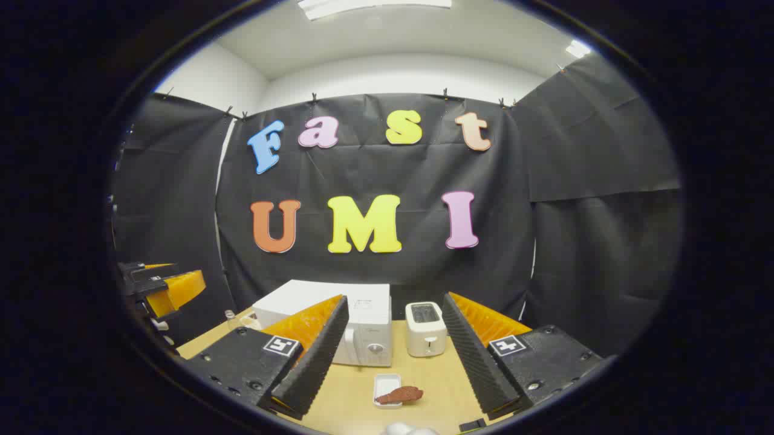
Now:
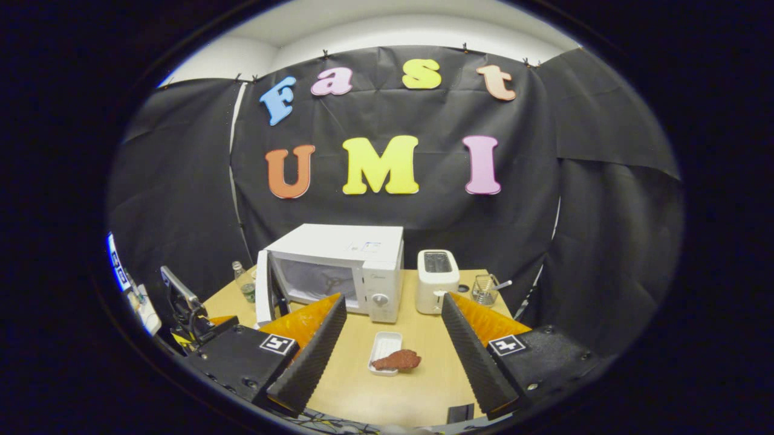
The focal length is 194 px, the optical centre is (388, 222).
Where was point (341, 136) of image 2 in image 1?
[326, 193]
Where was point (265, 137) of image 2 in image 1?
[251, 185]
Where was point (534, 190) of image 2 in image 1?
[511, 236]
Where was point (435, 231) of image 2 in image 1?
[419, 285]
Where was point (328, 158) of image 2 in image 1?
[313, 216]
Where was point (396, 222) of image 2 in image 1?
[382, 279]
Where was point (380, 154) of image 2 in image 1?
[363, 214]
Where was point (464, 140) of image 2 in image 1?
[443, 197]
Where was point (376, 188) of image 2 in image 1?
[360, 247]
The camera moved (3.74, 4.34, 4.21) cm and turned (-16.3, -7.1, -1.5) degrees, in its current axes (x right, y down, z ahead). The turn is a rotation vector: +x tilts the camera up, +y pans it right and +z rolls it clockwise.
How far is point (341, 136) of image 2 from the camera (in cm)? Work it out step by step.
Match in image 1: (326, 193)
Lens distortion: too large to triangulate
Estimated depth ≈ 87.9 cm
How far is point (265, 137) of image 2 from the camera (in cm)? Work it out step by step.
Match in image 1: (251, 185)
Lens distortion: too large to triangulate
Estimated depth ≈ 87.3 cm
